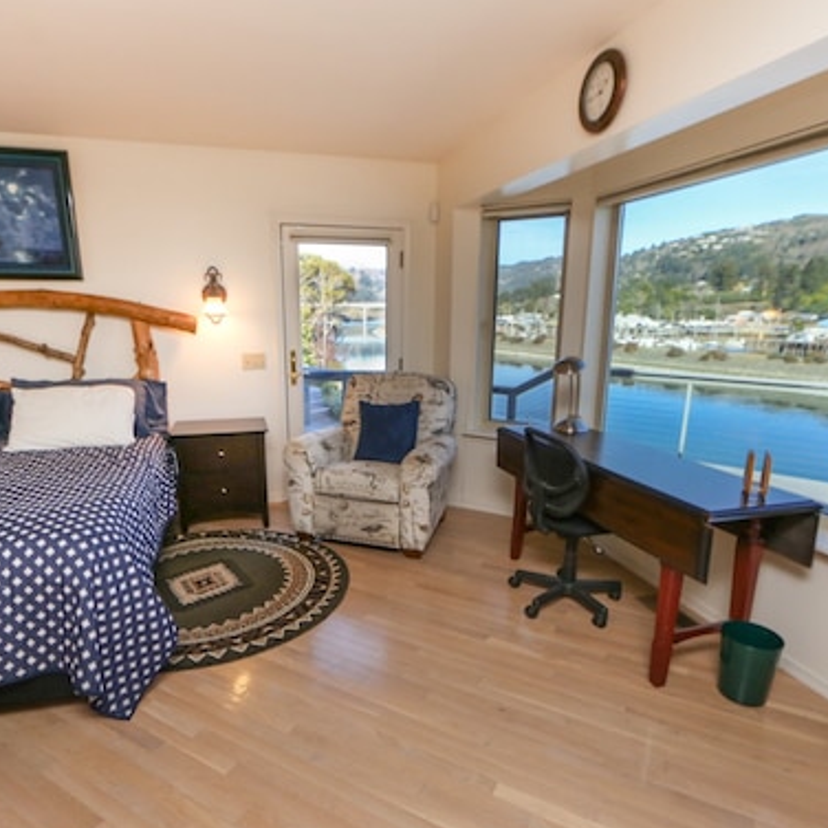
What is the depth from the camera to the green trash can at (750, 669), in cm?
193.0
